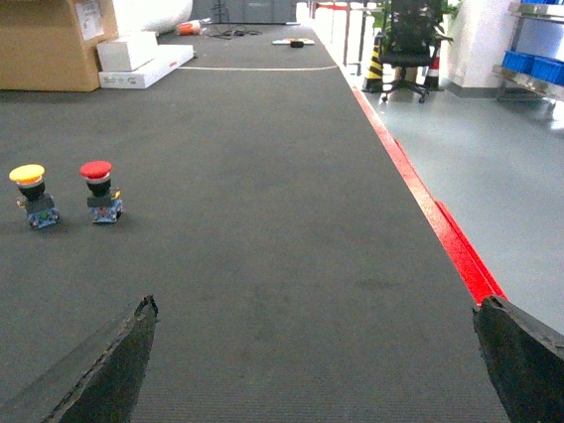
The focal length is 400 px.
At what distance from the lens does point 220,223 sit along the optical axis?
21.08 inches

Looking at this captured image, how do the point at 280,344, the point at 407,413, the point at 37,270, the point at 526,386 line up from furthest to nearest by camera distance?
the point at 37,270 → the point at 280,344 → the point at 407,413 → the point at 526,386

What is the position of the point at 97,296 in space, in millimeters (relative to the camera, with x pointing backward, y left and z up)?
(-409, 191, -88)

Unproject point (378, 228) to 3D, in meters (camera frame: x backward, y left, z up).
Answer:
(-0.535, -0.129, -0.024)

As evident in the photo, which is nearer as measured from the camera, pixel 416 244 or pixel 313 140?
pixel 416 244

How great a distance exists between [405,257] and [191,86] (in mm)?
944

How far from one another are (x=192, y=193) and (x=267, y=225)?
15.0cm

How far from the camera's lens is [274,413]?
304mm

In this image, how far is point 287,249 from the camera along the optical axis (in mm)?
487

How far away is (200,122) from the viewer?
3.022 ft

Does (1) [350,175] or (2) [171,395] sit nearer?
(2) [171,395]

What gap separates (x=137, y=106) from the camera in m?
1.017

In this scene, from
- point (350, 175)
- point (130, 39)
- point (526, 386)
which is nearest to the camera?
point (526, 386)

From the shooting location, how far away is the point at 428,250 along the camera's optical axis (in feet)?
1.609

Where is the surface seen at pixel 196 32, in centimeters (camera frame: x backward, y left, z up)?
(-230.1, 49.5, 103.2)

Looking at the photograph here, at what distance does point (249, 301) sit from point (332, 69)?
123.3cm

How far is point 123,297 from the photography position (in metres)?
0.408

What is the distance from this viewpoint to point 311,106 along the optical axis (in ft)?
3.386

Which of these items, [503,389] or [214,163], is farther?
[214,163]

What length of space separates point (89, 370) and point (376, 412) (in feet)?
0.947

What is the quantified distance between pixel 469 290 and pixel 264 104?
759 millimetres

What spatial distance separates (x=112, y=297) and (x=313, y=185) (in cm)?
35.5

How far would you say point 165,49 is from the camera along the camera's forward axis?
1503mm
